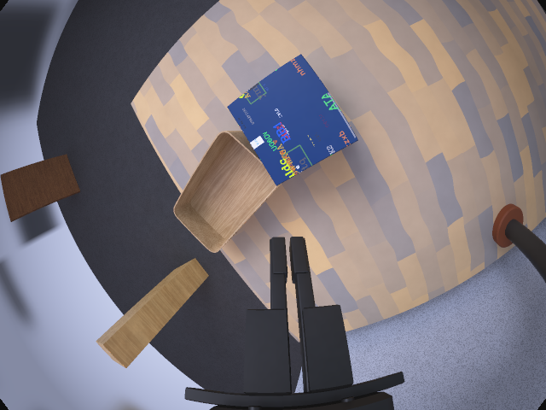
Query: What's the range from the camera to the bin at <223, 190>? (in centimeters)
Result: 38.4 cm or so.
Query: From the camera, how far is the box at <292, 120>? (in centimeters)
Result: About 23.4 cm.
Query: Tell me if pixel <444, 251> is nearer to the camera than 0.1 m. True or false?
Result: false
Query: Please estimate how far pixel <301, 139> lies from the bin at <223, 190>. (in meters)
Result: Straight line: 0.200 m.
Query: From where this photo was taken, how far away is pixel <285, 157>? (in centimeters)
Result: Roughly 25.2 cm from the viewpoint.
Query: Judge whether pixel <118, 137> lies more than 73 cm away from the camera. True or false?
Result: true
